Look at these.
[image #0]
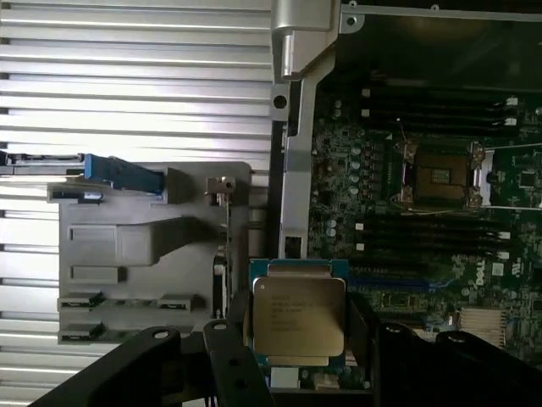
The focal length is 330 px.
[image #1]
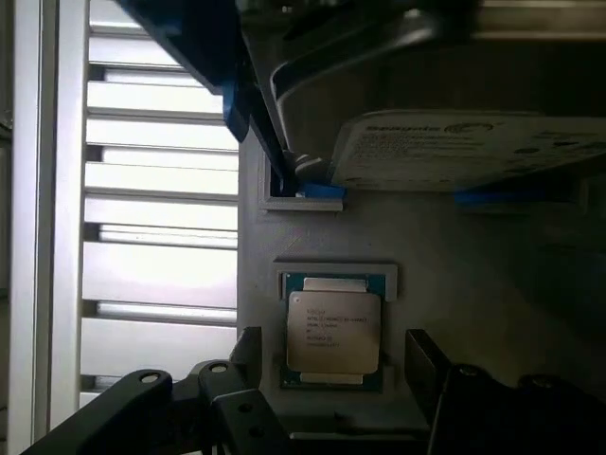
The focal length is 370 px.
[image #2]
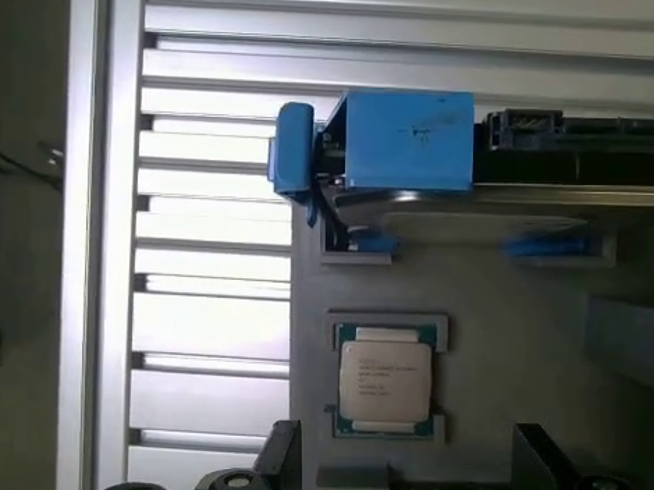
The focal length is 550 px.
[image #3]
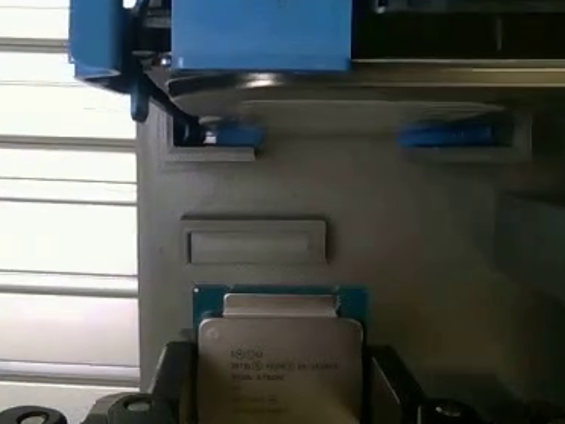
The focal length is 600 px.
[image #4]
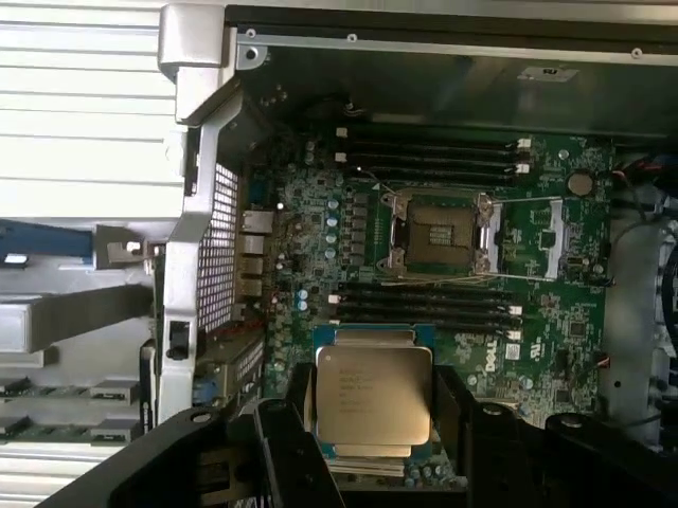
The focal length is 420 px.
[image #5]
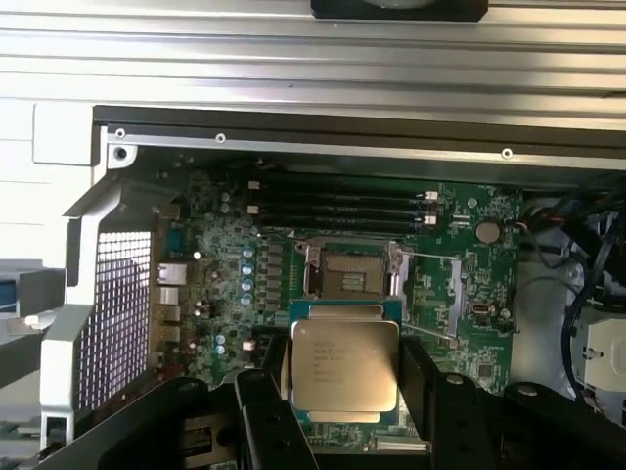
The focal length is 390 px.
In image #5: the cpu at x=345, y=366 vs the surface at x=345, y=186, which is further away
The surface at x=345, y=186

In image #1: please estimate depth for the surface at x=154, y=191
18.9 cm

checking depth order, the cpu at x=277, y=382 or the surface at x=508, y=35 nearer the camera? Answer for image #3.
The surface at x=508, y=35

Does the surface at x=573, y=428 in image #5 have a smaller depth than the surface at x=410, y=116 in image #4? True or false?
True

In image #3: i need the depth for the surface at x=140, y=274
24.3 cm

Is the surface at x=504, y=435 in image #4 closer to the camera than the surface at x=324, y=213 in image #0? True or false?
True

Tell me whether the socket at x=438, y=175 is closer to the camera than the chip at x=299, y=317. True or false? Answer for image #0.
False

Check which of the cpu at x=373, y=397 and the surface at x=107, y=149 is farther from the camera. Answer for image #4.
The surface at x=107, y=149

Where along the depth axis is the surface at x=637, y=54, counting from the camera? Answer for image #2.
26.3 cm

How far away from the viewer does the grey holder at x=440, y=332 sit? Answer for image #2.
25.2 cm

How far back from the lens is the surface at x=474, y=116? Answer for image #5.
33.6 cm

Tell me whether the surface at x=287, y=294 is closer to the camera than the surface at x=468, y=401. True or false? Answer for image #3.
True

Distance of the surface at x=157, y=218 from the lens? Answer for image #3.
23.9 cm

